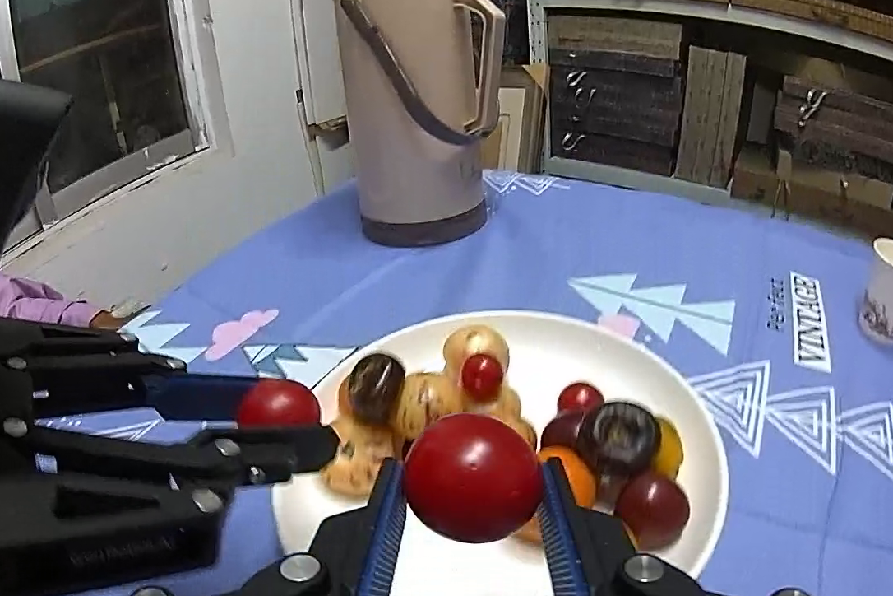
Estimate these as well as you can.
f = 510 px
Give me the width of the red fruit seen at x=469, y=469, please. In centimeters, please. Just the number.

3.1

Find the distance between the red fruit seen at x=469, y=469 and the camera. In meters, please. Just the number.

0.107

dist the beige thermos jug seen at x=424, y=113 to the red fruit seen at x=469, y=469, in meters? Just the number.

0.437

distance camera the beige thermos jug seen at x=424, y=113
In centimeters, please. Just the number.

45.8

